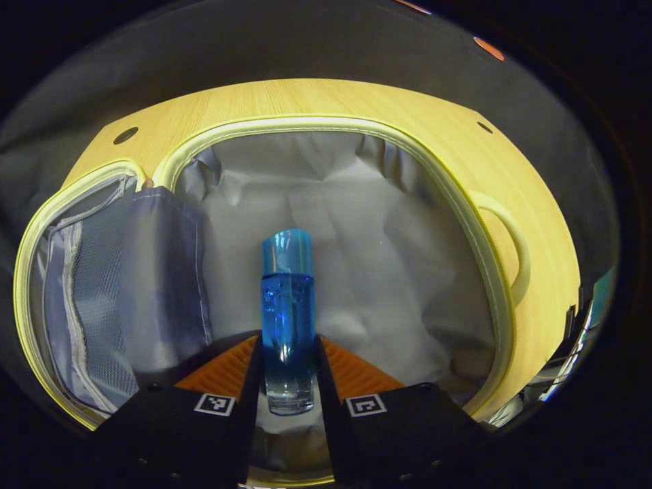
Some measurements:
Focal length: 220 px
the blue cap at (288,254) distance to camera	14 centimeters
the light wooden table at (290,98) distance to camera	31 centimeters
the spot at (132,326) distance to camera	7 centimeters
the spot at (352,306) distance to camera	16 centimeters
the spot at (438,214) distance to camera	18 centimeters
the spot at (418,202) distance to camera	19 centimeters
